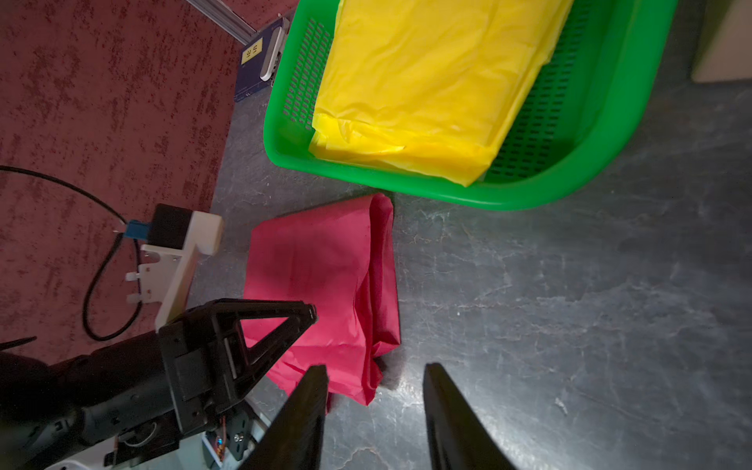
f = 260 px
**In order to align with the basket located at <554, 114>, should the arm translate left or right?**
Right.

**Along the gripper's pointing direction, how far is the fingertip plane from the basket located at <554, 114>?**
The basket located at <554, 114>: 7.7 inches.

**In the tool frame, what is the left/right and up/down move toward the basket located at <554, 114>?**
Go 6.5 inches to the right and 2.8 inches up.

